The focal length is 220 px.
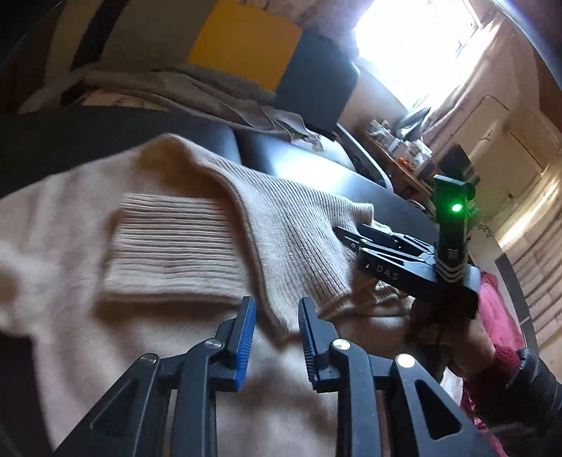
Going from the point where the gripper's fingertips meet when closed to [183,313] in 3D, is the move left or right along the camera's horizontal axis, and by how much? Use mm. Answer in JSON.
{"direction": "left", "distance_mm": 62}

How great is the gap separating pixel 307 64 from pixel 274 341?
1.06m

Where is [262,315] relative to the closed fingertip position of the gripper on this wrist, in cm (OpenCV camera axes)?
(-1.2, 1.8, 1.9)

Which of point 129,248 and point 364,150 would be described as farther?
point 364,150

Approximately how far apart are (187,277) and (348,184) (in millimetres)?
432

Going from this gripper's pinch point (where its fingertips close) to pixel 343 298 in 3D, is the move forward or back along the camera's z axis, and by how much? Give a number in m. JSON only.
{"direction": "forward", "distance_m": 0.044}

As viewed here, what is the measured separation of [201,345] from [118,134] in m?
0.31

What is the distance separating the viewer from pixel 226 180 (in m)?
0.19

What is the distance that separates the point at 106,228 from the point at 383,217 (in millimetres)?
510

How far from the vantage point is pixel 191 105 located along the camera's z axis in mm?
519

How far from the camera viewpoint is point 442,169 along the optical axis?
1.88m

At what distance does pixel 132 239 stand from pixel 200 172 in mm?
97

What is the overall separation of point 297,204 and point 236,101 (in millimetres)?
646

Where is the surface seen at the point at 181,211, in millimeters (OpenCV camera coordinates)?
(-81, -26, 166)

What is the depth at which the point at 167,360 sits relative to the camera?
7.0 centimetres

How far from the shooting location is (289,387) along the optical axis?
0.12 metres

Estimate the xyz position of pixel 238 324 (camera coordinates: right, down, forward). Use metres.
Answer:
(-0.018, 0.037, 0.092)

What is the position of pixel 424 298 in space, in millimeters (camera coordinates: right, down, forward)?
(123, 47, 147)

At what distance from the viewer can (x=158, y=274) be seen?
0.13 meters

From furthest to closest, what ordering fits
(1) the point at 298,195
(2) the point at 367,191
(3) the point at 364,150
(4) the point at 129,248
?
(3) the point at 364,150 > (2) the point at 367,191 > (1) the point at 298,195 > (4) the point at 129,248

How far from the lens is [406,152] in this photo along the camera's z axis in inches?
49.48

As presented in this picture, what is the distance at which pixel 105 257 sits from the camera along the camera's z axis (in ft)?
0.38

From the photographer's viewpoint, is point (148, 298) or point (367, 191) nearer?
point (148, 298)

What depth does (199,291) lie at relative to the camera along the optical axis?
0.437 feet

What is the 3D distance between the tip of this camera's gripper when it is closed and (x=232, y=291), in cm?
3.7

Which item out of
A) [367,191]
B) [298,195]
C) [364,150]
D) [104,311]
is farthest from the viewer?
[364,150]
